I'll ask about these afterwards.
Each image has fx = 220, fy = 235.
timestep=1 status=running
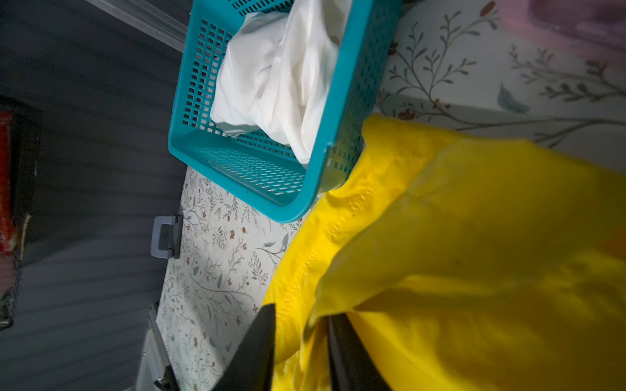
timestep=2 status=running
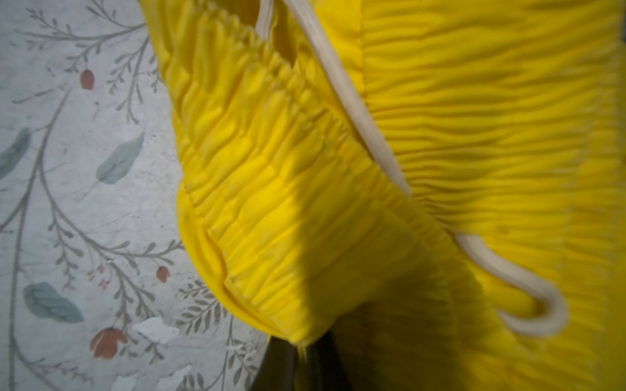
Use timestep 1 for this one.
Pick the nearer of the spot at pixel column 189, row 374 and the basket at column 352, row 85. The basket at column 352, row 85 is in front.
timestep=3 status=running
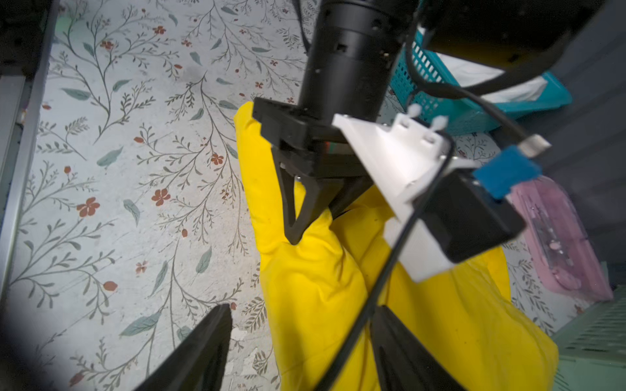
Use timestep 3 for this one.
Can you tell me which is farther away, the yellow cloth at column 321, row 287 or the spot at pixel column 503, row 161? The more distant is the yellow cloth at column 321, row 287.
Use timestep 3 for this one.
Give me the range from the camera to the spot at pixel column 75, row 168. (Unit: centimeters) It's roughly 23.7 cm from the lens.
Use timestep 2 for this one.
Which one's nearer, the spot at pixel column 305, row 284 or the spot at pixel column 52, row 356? Looks like the spot at pixel column 305, row 284.
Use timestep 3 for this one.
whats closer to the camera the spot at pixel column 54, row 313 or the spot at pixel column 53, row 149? The spot at pixel column 54, row 313, by the look of it.
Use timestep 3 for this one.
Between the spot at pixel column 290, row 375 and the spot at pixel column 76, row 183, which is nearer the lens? Looks like the spot at pixel column 290, row 375.
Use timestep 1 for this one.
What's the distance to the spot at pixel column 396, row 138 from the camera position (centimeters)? Close to 19.7 cm.
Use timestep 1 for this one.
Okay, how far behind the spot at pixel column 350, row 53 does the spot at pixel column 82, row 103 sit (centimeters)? Just about 33.2 cm.
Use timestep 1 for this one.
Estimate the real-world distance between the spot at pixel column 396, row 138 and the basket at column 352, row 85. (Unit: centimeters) Best guess: 8.1 cm.
